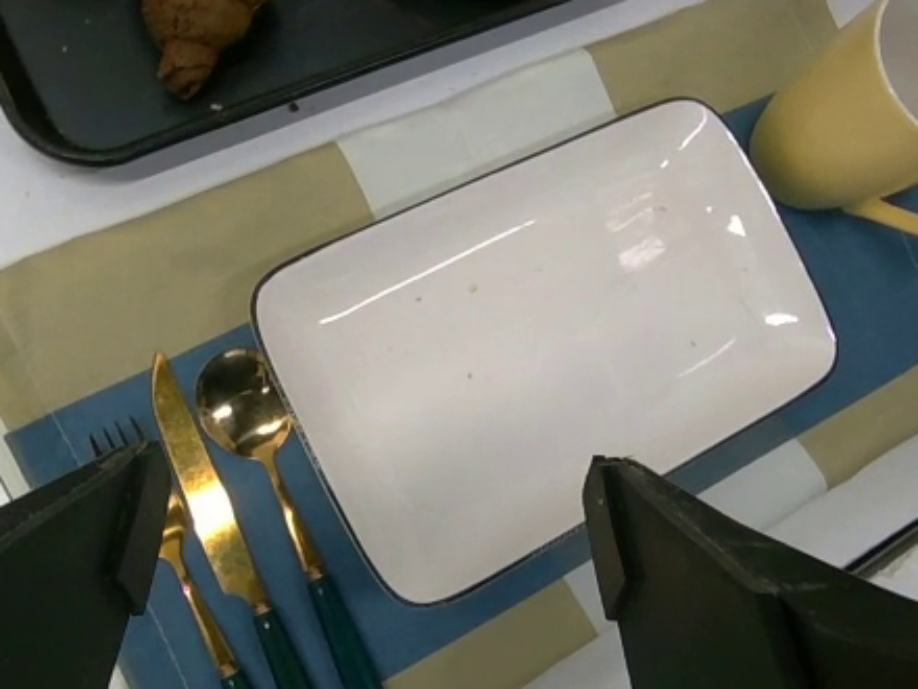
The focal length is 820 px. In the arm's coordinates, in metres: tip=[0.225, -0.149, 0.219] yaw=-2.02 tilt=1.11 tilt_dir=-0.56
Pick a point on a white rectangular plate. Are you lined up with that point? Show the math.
White rectangular plate: at (551, 333)
Going straight down, the gripper lands at: (285, 523)
Offset right in the picture ≈ 0.118 m
Offset up in the picture ≈ 0.088 m
Picture right, in the arm's axes = (cos(yaw), sin(yaw)) = (cos(-2.02), sin(-2.02)) = (-0.434, -0.901)
Picture up, in the arm's axes = (-sin(yaw), cos(yaw)) = (0.901, -0.434)
Move = offset right * picture right + offset up * picture up = 0.118 * (-0.434, -0.901) + 0.088 * (0.901, -0.434) = (0.028, -0.145) m
New position = tip + move = (0.225, -0.149) + (0.028, -0.145) = (0.253, -0.294) m
Length of the move = sqrt(0.028^2 + (-0.145)^2) = 0.148 m
Lined up (within 0.02 m)? 0.148 >= 0.02, so no
